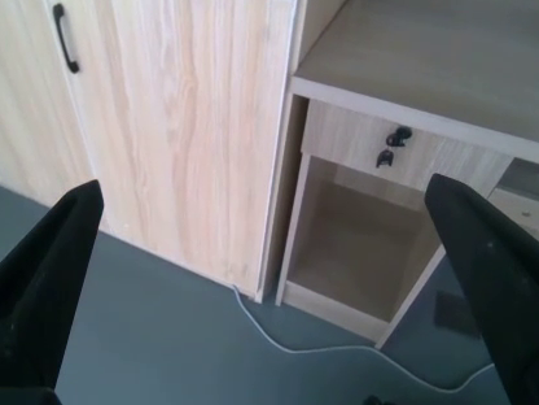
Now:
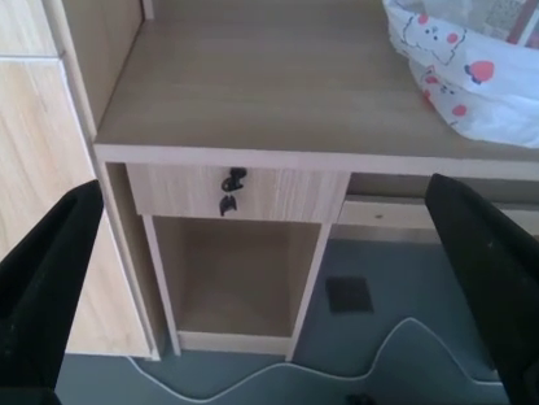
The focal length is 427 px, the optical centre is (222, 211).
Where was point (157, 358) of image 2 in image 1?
[259, 301]
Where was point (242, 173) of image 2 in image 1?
[408, 134]
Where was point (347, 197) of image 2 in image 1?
[500, 185]
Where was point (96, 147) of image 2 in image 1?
[293, 79]
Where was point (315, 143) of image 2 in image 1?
[487, 122]
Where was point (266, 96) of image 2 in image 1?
[450, 76]
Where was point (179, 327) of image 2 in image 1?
[289, 278]
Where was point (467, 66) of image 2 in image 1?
out of view
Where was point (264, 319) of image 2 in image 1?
[368, 300]
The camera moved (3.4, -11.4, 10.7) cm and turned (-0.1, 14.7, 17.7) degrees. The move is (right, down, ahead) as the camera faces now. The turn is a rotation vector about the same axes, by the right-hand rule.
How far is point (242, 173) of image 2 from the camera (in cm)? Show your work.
Same point in image 1: (408, 134)
Lens distortion: small
With the camera's turn undone = (408, 134) rotated by (0.1, -14.7, -17.7) degrees = (261, 105)
Disparity in y = 105 − 173 = -68 px
Pixels from centre = 105 − 211 = -106 px
Depth = (focal length × move down − pixels from centre × move ahead) / disparity = (427 × (-11.4) − (-106) × 10.7) / (-68) = (-4867.8 − (-1134.2)) / (-68) = -3733.6 / (-68) = 54.9 cm
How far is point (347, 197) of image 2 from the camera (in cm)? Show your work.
Same point in image 1: (500, 185)
Lens distortion: small
With the camera's turn undone = (500, 185) rotated by (0.1, -14.7, -17.7) degrees = (347, 129)
Disparity in y = 129 − 197 = -68 px
Pixels from centre = 129 − 211 = -82 px
Depth = (focal length × move down − pixels from centre × move ahead) / disparity = (427 × (-11.4) − (-82) × 10.7) / (-68) = (-4867.8 − (-877.4)) / (-68) = -3990.4 / (-68) = 58.7 cm
